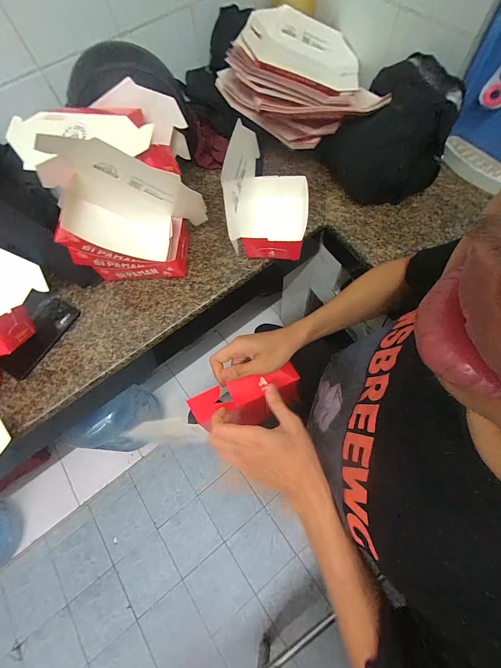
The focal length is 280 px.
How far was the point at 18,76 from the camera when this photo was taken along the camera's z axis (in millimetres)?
615

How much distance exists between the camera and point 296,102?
61.1cm

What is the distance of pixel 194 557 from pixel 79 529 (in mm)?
498

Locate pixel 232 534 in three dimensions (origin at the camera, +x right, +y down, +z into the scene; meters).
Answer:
(-0.073, 0.795, 1.105)

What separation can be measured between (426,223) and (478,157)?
196 millimetres

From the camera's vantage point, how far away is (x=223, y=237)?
639 millimetres

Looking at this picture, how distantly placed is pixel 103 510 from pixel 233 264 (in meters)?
1.208

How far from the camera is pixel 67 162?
45.5 centimetres

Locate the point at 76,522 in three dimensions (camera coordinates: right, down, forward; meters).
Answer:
(-0.724, 0.788, 1.165)

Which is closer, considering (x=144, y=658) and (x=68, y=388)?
(x=68, y=388)

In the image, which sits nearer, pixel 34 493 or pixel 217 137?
pixel 217 137

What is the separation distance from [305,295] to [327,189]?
0.397 metres

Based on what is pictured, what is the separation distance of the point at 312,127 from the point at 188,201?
34.6 centimetres

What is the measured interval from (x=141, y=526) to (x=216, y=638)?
470mm

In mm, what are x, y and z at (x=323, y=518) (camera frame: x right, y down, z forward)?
(81, 204, 308)

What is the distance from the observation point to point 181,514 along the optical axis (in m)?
1.173

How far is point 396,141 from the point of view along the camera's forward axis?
566 millimetres

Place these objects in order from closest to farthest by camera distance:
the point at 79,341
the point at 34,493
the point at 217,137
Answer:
the point at 79,341 → the point at 217,137 → the point at 34,493

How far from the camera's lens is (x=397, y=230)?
605 millimetres

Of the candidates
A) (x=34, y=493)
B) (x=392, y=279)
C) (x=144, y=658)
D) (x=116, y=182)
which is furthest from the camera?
(x=34, y=493)

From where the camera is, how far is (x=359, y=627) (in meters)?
0.285

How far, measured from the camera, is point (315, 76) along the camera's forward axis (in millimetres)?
810

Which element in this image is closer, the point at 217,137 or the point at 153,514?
the point at 217,137
